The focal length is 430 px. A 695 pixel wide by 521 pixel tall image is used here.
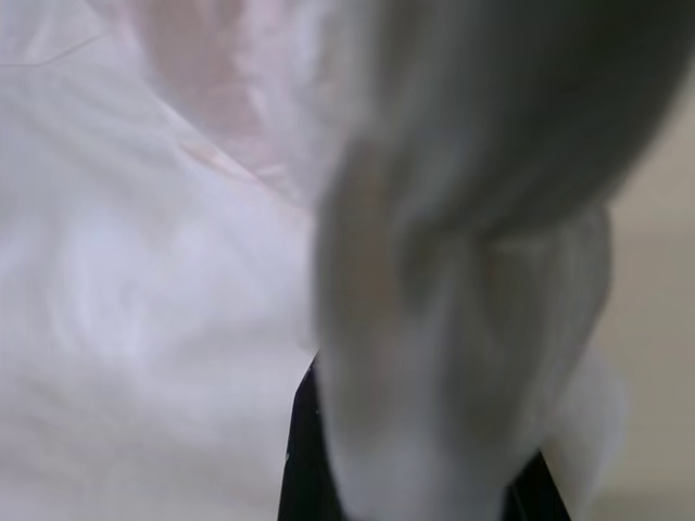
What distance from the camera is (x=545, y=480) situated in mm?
63

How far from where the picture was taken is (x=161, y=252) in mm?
143

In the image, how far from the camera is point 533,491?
0.06 m

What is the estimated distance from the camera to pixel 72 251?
0.505ft

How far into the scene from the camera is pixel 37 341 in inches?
5.60

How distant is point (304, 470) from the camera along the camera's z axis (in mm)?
60
